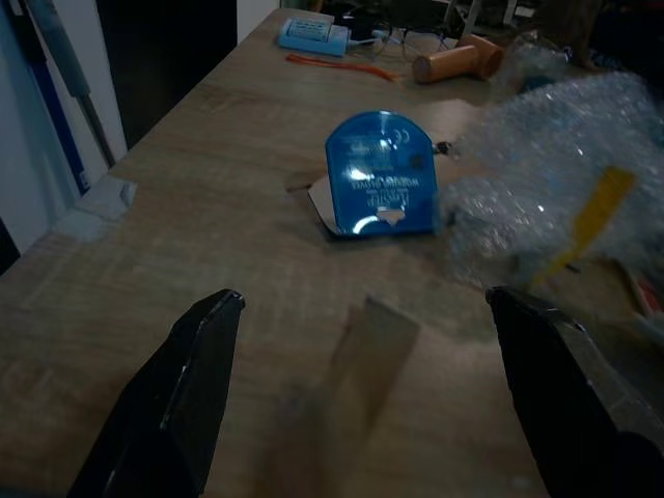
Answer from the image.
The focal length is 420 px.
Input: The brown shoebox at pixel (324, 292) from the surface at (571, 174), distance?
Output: brown shoebox not visible
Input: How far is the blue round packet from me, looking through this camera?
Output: around 26.3 cm
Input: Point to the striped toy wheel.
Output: no striped toy wheel visible
